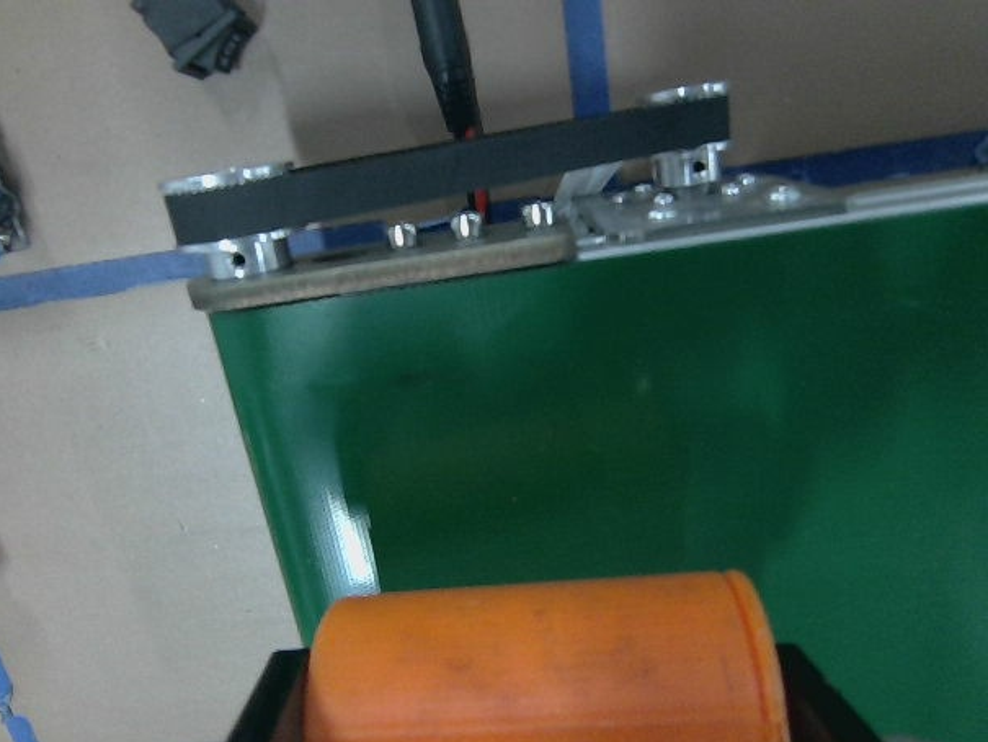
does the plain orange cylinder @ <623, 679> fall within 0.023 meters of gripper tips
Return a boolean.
false
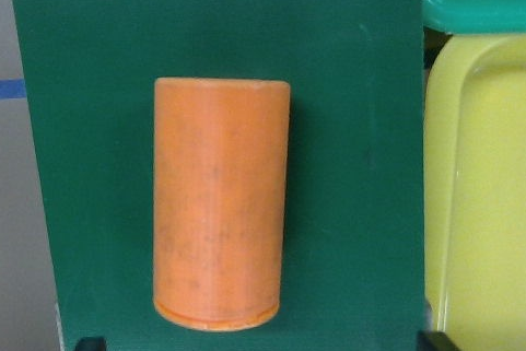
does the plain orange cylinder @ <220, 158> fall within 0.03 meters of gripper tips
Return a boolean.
false
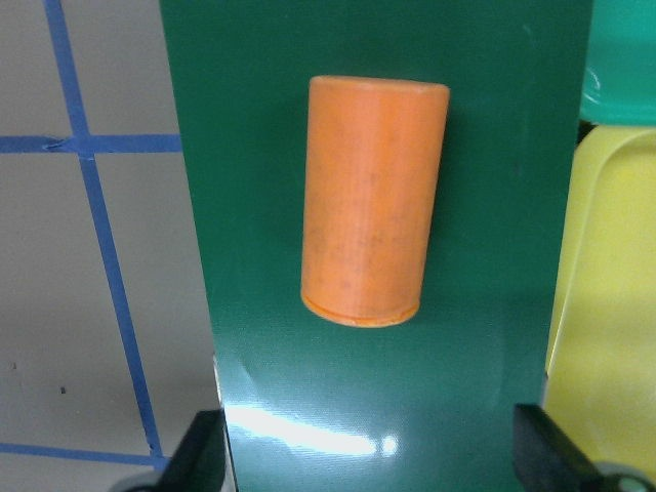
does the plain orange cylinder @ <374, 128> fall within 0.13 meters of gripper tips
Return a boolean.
true
